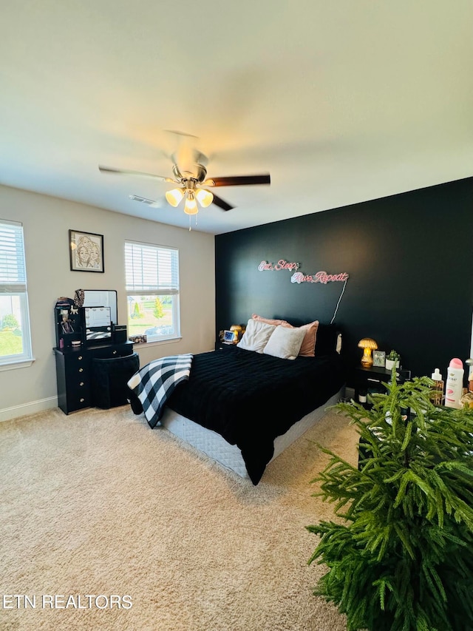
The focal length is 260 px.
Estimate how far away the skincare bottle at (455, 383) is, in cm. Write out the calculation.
Edge pixels: (456, 358), (453, 408)
True size ~ 29.8 cm
Size in the image = sqrt((456 - 453)**2 + (408 - 358)**2) = 50 px
Distance from the camera = focal length * true size / size in the image = 260 * 29.8 / 50 = 155.0 cm
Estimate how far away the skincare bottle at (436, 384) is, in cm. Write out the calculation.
Edge pixels: (437, 368), (438, 405)
True size ~ 25.1 cm
Size in the image = sqrt((438 - 437)**2 + (405 - 368)**2) = 37 px
Distance from the camera = focal length * true size / size in the image = 260 * 25.1 / 37 = 176.4 cm
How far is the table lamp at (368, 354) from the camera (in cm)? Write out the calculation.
Edge pixels: (365, 338), (370, 367)
True size ~ 37.7 cm
Size in the image = sqrt((370 - 365)**2 + (367 - 338)**2) = 29 px
Distance from the camera = focal length * true size / size in the image = 260 * 37.7 / 29 = 338.0 cm
